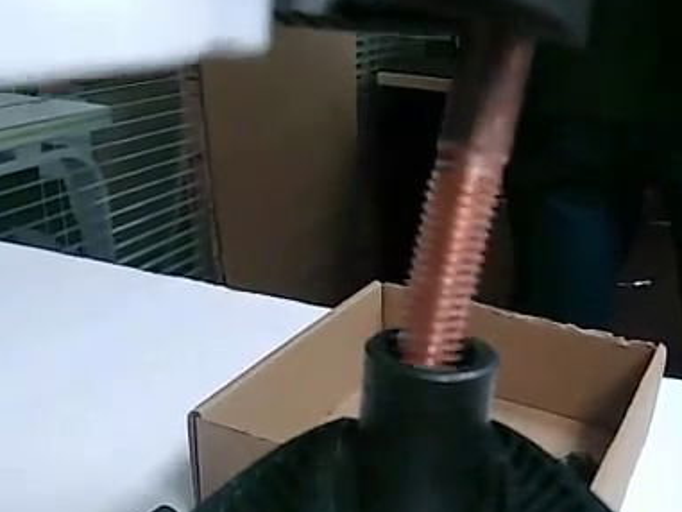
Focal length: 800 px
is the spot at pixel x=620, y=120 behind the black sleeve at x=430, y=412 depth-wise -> yep
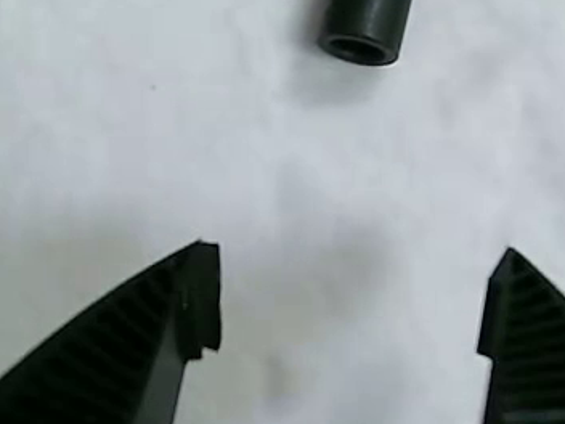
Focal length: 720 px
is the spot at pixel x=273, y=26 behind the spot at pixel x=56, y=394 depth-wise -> yep
